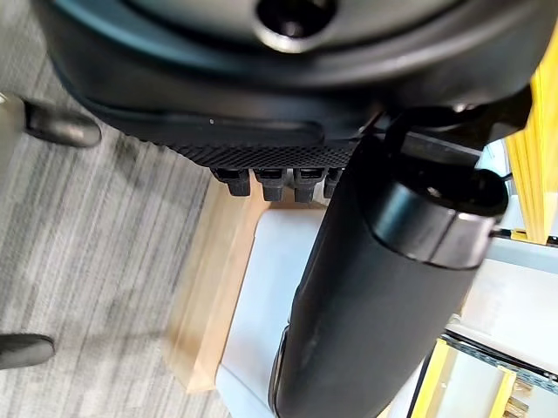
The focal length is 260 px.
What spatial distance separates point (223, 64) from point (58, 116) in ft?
2.02

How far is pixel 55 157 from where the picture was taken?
50.5 centimetres

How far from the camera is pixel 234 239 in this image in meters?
0.60

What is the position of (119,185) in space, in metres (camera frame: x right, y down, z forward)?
(-0.373, -0.076, 0.581)

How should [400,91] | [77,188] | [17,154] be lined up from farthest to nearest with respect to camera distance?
1. [77,188]
2. [17,154]
3. [400,91]

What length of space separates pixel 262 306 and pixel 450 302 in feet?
1.73

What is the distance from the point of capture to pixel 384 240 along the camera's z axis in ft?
0.24

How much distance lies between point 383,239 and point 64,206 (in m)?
0.66

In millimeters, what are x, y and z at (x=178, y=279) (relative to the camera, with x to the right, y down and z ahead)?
(-303, 160, 716)

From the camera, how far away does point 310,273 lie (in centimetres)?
10.1

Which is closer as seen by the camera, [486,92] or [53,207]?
[486,92]

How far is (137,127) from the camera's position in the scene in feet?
0.21

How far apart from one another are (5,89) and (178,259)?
45.9cm

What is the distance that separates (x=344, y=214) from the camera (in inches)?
3.17

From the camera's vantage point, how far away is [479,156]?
0.220 ft

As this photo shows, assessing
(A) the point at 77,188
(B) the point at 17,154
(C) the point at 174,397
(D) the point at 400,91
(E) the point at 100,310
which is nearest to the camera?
(D) the point at 400,91

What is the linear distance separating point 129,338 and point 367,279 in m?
0.77

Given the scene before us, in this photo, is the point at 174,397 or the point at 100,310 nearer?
the point at 100,310

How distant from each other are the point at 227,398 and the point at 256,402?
10.4 cm

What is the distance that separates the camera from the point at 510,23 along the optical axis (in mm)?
40

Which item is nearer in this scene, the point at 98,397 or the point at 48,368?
the point at 48,368

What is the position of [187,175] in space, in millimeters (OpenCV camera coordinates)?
(-260, -112, 671)

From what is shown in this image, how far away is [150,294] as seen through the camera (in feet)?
2.22
